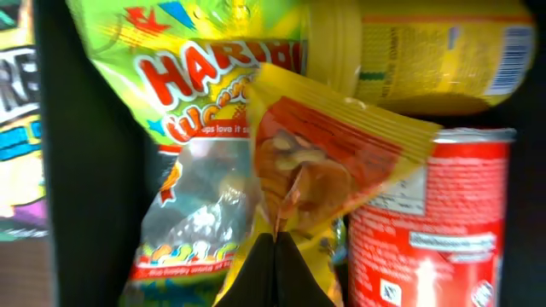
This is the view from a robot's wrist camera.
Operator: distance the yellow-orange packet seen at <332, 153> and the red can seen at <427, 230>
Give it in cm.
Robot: Close to 5.3 cm.
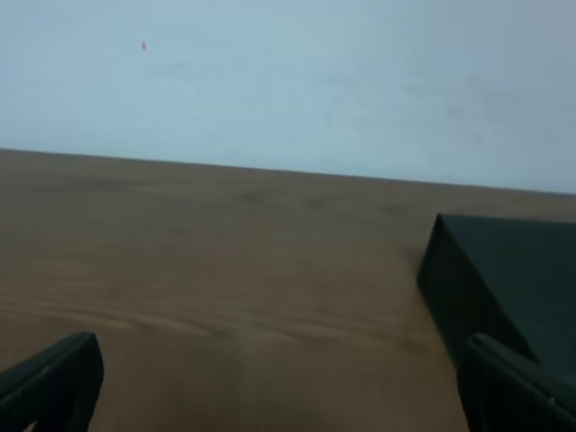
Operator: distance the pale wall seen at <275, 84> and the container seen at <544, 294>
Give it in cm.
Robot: Close to 43.5 cm.
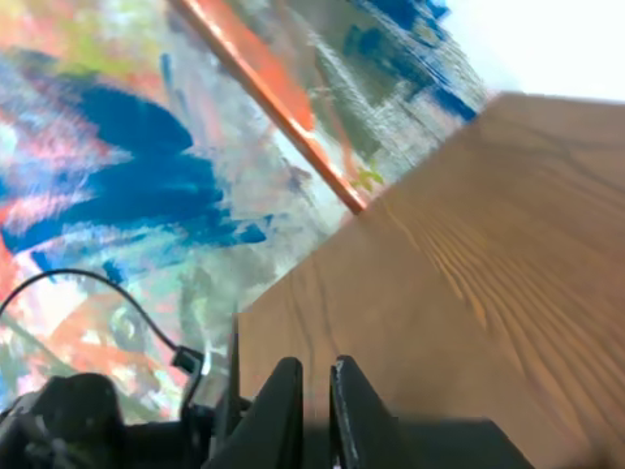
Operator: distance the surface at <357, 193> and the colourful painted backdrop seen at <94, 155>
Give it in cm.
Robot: Close to 58.1 cm.
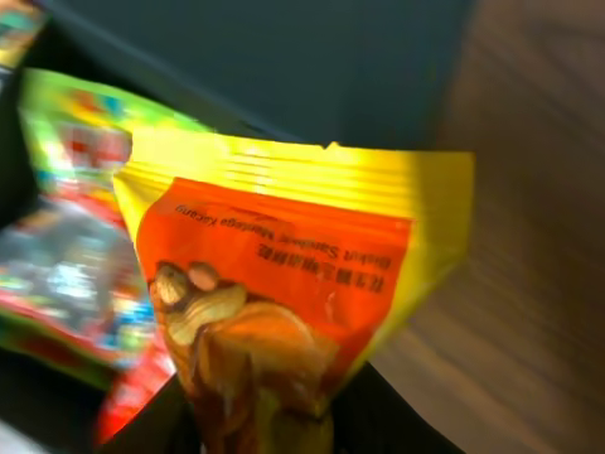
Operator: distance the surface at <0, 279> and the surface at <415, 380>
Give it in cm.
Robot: Close to 25.9 cm.
